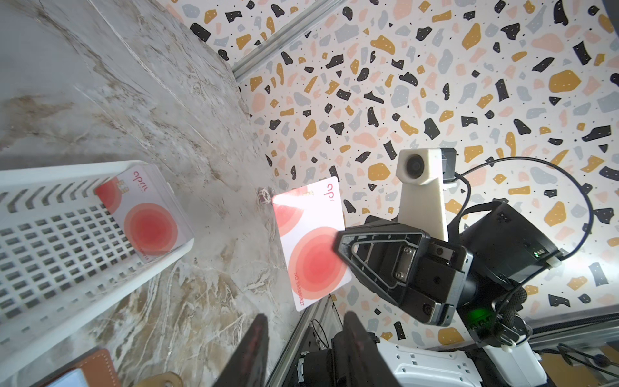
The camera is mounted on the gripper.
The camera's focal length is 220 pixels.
which way from the gripper is the white basket @ [72, 266] in the image, left or right?
Answer:
left
Given the card, is the white basket @ [72, 266] left or right of it in the image?
Answer:
left
Does moving the gripper forward 5 centimeters result in the fingertips stopping short of the card? True or false?
Answer:
true
If the gripper were moved 10 centimeters forward, would its fingertips pass beyond the white basket @ [72, 266]? True or false?
Answer:
true
